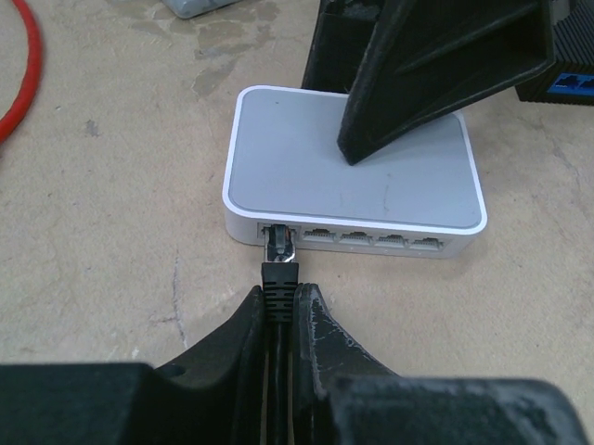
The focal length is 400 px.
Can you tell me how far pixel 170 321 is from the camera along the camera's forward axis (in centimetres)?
14.6

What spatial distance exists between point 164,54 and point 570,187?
8.76 inches

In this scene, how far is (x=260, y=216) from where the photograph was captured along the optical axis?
0.144 meters

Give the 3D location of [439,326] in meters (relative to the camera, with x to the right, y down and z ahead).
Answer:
(0.055, 0.041, 0.153)

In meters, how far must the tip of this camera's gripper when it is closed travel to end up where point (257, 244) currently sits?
0.024

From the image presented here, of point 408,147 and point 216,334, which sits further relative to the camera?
point 408,147

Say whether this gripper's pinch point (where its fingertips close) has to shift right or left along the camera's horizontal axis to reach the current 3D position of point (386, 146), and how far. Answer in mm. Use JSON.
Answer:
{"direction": "right", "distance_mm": 41}

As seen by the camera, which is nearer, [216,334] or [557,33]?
[216,334]

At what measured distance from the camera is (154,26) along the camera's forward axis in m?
0.229

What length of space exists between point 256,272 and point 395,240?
2.23 inches

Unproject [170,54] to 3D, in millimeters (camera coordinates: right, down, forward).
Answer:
(-69, -91, 218)

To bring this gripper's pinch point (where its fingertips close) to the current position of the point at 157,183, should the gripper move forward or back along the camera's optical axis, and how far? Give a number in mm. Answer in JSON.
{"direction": "forward", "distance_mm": 27}

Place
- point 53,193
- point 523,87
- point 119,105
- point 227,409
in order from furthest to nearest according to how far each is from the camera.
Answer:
point 523,87 > point 119,105 > point 53,193 > point 227,409

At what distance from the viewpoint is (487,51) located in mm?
140

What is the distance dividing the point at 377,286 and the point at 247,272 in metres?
0.052

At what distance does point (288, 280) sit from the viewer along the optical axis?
14.0 centimetres

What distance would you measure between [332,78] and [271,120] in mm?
40

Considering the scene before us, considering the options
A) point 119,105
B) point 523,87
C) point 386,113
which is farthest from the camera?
point 523,87

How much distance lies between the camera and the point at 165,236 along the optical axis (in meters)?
0.163

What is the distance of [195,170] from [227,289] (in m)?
0.059

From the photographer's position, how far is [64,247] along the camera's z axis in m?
0.157

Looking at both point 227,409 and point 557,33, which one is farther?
point 557,33

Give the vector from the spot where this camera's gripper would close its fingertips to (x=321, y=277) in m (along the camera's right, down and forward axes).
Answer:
(0.013, -0.004, 0.011)

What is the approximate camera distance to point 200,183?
177 millimetres

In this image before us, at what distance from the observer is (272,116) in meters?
0.167

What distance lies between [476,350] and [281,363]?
78mm

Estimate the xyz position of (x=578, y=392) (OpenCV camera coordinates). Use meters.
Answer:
(0.105, 0.064, 0.144)
